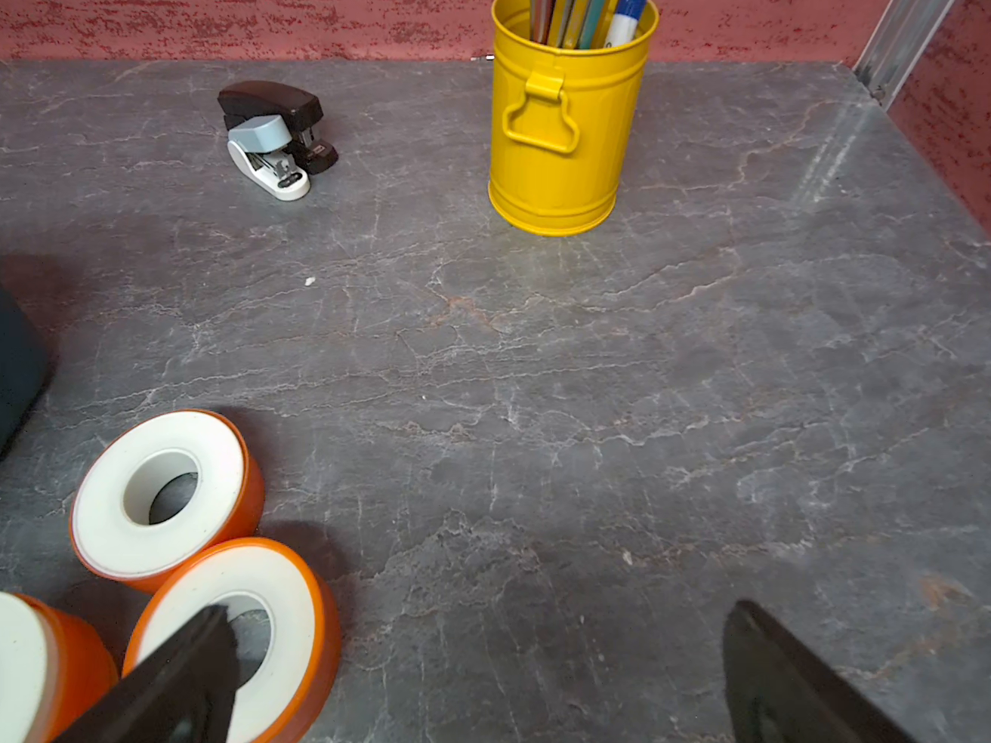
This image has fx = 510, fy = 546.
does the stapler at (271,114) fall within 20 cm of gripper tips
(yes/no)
No.

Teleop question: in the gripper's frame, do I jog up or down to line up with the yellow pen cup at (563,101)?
Move the gripper up.

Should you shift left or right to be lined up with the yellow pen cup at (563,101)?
Pretty sure it's right.

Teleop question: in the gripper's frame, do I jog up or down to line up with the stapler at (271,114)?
It's up.

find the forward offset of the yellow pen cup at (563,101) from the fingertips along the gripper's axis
About 0.233 m.

